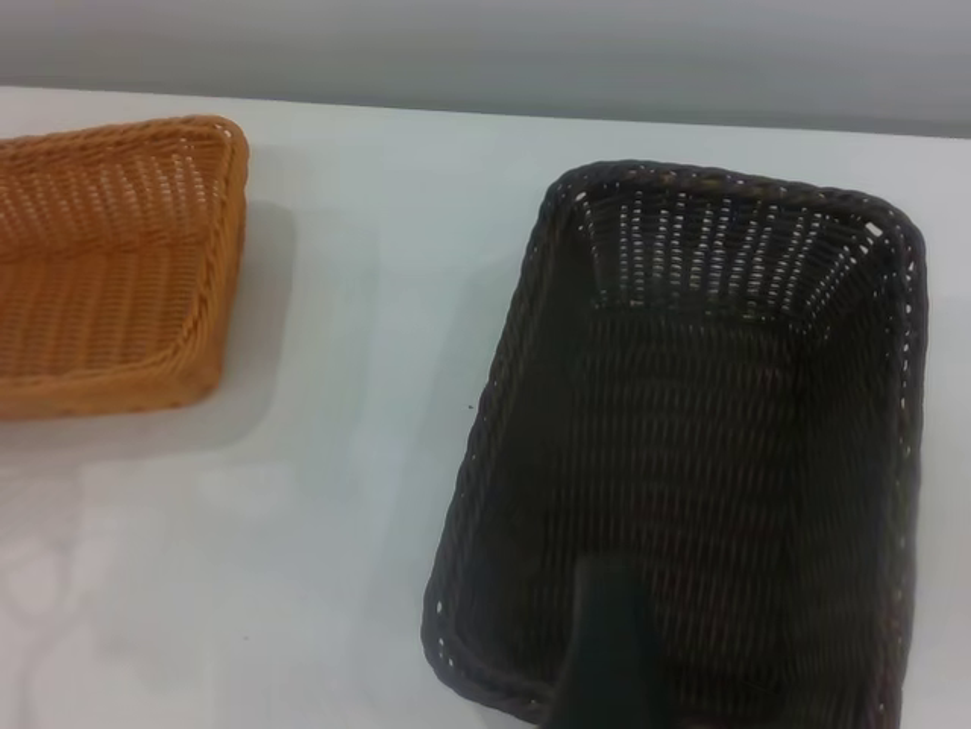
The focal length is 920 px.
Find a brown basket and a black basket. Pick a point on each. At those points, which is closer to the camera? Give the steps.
Brown basket: pixel (116, 266), depth: about 65.0 cm
Black basket: pixel (713, 439), depth: about 52.3 cm
Depths: 52.3 < 65.0
Closer: black basket
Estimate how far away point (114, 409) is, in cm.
57.9
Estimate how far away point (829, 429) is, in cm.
49.4
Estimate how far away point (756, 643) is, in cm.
46.2
